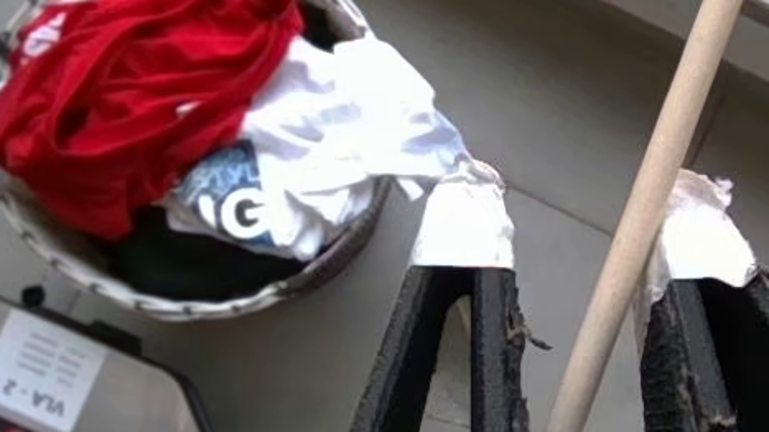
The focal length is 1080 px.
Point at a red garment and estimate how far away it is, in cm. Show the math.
Position in the image: (124, 99)
Edges: (69, 3), (214, 149)
Apparent size = √((214 − 69)² + (149 − 3)²) = 206 px
Physical size ≈ 17.0 cm
Depth = focal length × physical size / apparent size = 1080 × 17.0 / 206 = 89.1 cm
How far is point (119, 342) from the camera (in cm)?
108.0
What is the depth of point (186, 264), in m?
0.984
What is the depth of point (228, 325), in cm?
128.8
